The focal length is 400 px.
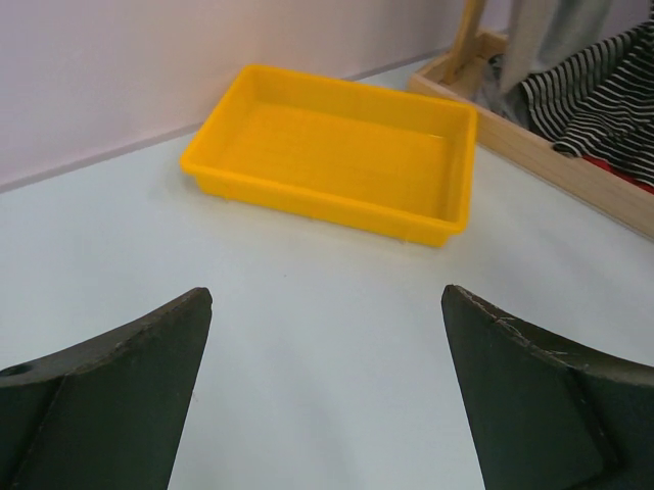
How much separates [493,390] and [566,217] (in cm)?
55.0

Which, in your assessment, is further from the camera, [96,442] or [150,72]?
[150,72]

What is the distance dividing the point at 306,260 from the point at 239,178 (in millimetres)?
134

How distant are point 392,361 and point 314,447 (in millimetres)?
120

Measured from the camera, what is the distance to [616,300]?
0.491m

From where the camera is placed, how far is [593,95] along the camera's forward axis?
0.572 metres

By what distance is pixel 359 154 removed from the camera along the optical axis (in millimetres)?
616

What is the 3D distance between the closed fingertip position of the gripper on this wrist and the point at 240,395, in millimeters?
305

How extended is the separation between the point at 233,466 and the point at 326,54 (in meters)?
0.645

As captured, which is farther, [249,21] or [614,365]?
[249,21]

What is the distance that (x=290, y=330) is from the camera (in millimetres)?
451

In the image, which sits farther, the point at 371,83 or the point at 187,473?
the point at 371,83

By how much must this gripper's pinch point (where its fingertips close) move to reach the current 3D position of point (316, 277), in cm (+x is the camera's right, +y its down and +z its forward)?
(-1.6, 1.8, 34.2)

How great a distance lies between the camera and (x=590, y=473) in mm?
70

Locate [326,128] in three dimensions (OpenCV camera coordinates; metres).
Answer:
(-0.007, -0.196, 0.648)

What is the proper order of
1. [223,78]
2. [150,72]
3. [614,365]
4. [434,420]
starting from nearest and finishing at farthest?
[614,365] → [434,420] → [150,72] → [223,78]

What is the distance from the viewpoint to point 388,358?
437 mm

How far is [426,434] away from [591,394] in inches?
14.66

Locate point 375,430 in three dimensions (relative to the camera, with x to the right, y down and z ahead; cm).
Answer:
(4.5, 18.1, 39.6)

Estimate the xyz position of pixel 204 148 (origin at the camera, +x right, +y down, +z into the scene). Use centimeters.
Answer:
(-17.5, -13.9, 55.4)

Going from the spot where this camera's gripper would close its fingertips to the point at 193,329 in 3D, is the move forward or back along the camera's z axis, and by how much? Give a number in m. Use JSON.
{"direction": "back", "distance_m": 0.020}

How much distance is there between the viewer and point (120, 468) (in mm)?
85

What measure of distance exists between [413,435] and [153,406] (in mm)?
352

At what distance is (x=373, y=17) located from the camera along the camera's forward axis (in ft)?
2.286

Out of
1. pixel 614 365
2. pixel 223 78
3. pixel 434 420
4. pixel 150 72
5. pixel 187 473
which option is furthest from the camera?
pixel 223 78

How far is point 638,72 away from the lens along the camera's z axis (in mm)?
544

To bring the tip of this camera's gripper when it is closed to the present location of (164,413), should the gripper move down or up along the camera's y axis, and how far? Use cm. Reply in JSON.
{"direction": "down", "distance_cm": 2.7}
